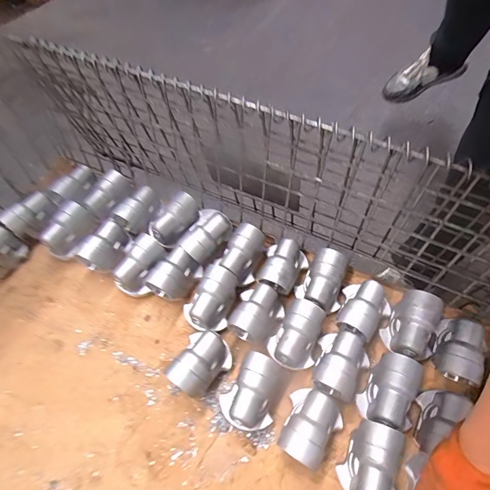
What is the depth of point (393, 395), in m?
0.575
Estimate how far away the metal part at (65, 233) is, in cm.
84.7
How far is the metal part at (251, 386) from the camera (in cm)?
62.5
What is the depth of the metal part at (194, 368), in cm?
65.7
